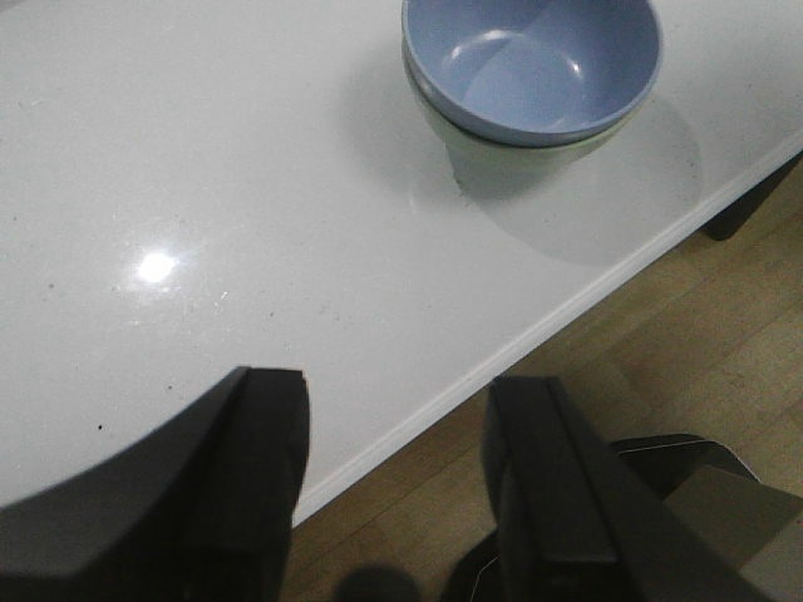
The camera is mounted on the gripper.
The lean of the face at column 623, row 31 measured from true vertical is 23 deg.
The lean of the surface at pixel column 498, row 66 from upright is 85 deg.
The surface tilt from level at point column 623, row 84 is 67 deg.
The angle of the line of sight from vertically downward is 21 deg.
